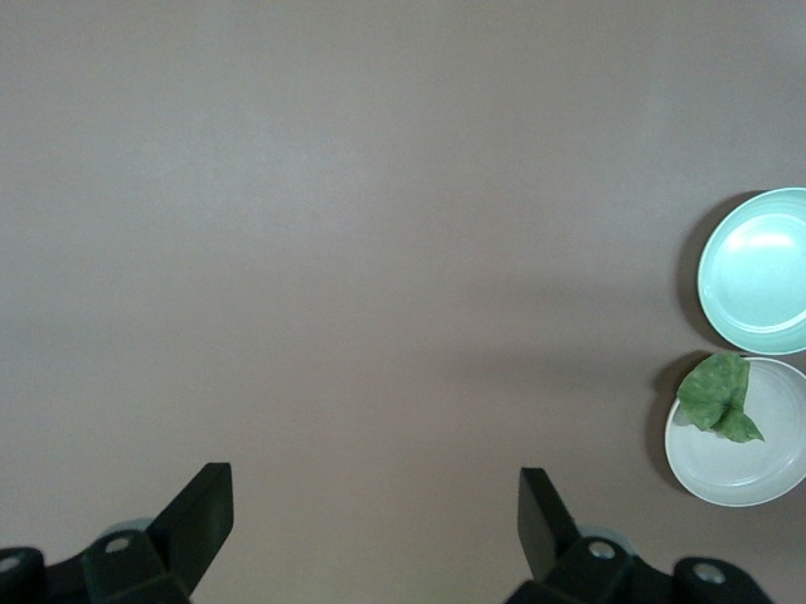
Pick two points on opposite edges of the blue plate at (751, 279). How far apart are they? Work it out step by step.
Physical span ~ 18.2 cm
Edge pixels: (751, 199), (751, 351)
Span in pixels = 351 - 199 = 152 px
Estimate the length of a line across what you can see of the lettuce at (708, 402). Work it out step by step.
Physical span ~ 7.3 cm
Edge pixels: (681, 408), (744, 395)
Span in pixels = sqrt((744 - 681)**2 + (408 - 395)**2) = 64 px
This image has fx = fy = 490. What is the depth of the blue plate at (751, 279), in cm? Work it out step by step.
Distance from the camera = focal length * physical span / span in pixels = 490 * 18.2 / 152 = 58.7 cm
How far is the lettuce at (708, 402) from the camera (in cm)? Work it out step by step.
Distance from the camera = focal length * physical span / span in pixels = 490 * 7.3 / 64 = 55.9 cm
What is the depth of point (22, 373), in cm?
63.0
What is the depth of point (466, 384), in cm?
62.4
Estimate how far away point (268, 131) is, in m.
0.578
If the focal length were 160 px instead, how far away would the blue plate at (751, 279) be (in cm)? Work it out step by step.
Distance from the camera = focal length * physical span / span in pixels = 160 * 18.2 / 152 = 19.2 cm
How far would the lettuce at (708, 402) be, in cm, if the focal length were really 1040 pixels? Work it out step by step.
Distance from the camera = focal length * physical span / span in pixels = 1040 * 7.3 / 64 = 118.6 cm
